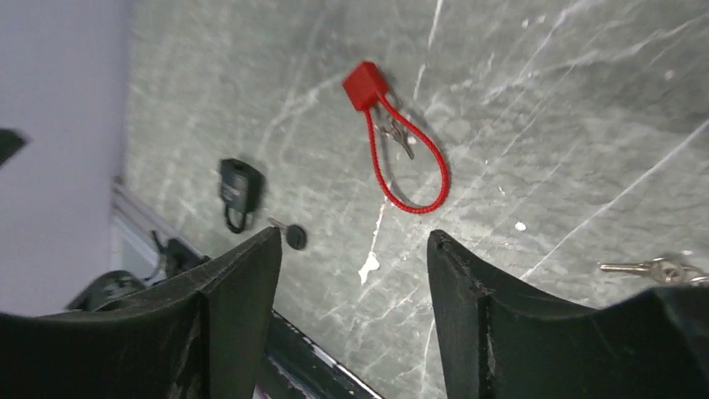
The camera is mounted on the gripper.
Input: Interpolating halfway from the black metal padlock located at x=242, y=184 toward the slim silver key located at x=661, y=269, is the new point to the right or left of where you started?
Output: Right
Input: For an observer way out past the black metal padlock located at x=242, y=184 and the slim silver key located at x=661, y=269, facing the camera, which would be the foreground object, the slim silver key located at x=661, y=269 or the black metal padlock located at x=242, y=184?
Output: The black metal padlock
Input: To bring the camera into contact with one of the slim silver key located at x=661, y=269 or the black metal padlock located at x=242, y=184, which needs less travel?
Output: The slim silver key
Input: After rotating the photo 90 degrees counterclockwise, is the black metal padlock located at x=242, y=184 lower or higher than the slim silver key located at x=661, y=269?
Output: Lower
